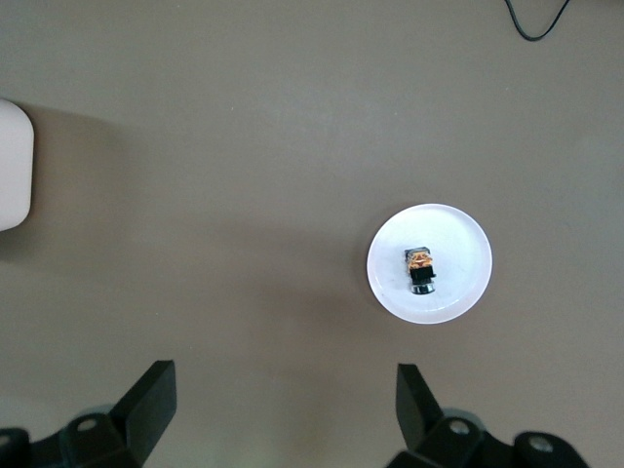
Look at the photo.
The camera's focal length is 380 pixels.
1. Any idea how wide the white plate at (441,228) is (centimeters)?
18.4
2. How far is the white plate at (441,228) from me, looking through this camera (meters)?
0.568
